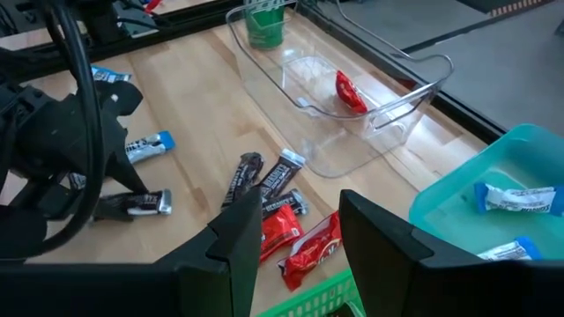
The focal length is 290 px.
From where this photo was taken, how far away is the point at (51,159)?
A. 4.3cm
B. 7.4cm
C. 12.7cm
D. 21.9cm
D
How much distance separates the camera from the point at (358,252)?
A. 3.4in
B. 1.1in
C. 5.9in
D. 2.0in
A
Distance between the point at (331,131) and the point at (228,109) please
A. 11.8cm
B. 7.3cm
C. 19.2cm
C
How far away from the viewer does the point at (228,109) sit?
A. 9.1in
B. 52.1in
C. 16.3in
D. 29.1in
C
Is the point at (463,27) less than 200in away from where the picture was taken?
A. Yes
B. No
A
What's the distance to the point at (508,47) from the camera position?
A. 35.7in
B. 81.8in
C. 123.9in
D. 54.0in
B
